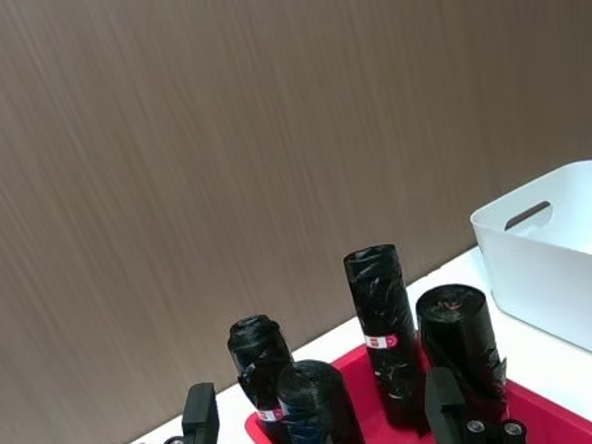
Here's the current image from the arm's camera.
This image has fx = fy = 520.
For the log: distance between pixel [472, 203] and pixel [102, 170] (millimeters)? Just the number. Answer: 498
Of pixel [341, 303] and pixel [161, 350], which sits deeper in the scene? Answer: pixel [341, 303]
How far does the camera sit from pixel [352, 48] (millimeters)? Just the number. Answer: 606
